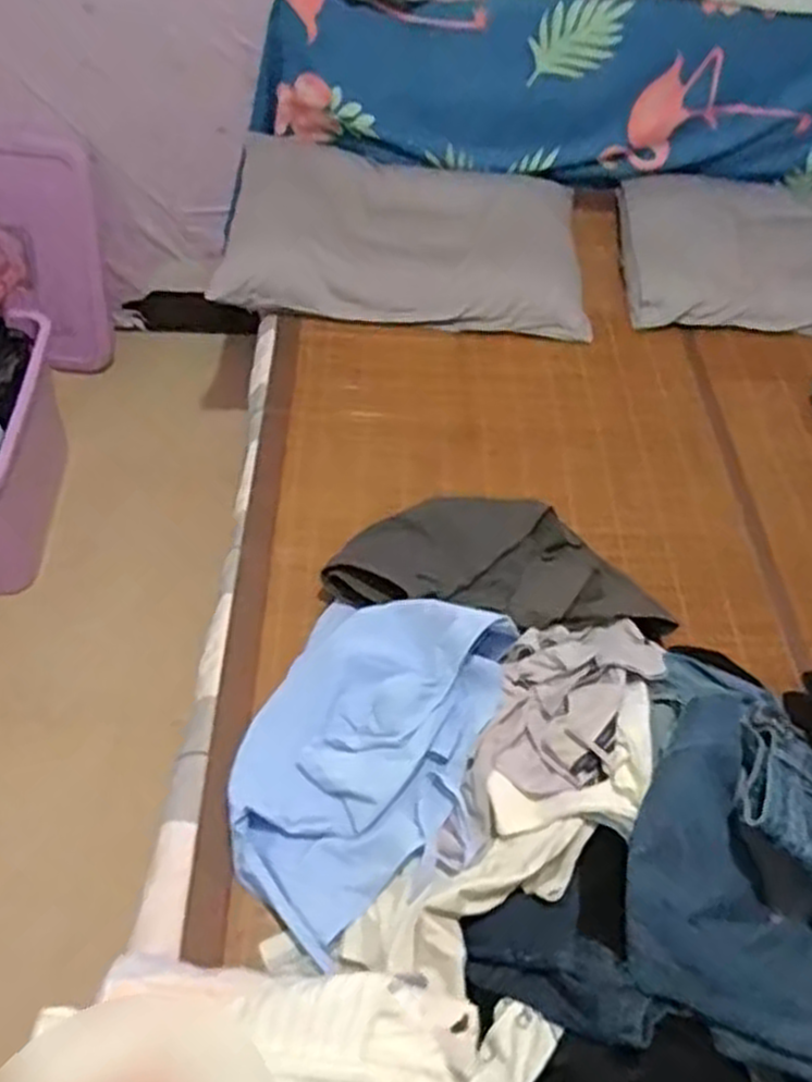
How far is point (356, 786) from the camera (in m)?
0.88
